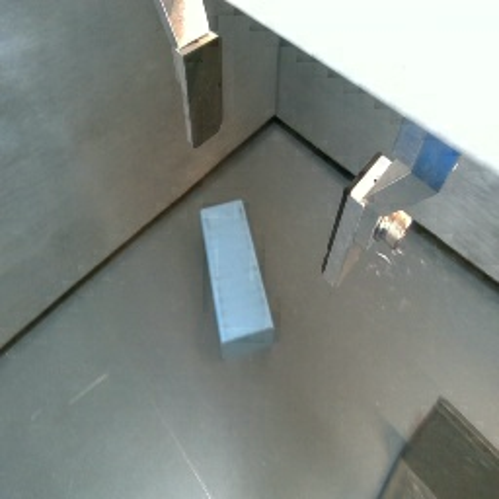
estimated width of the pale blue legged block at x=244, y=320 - 0.038 meters
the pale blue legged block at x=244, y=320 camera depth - 0.226 meters
